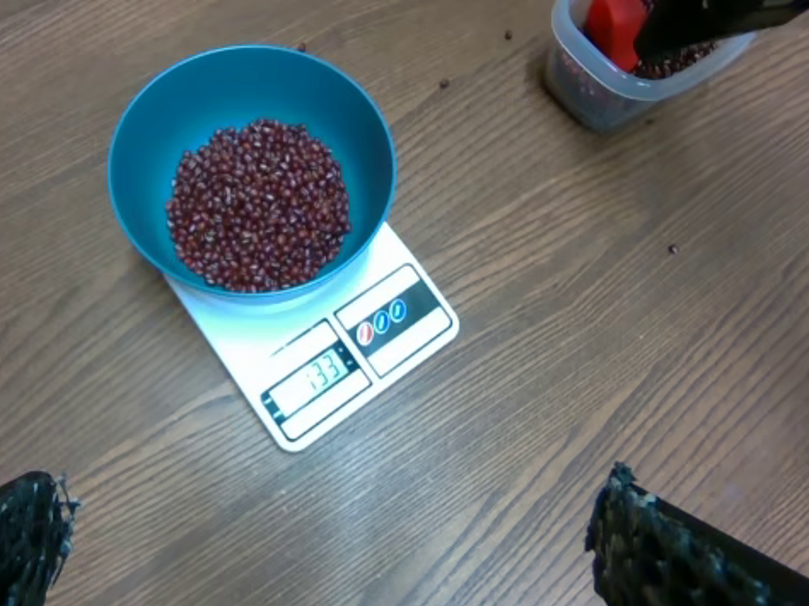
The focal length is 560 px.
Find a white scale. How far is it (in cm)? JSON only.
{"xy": [316, 350], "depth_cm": 37.5}
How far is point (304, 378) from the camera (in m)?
0.37
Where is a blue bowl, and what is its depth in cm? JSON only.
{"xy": [232, 86], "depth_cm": 36.6}
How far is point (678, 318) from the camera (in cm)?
42.2
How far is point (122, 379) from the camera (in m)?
0.38
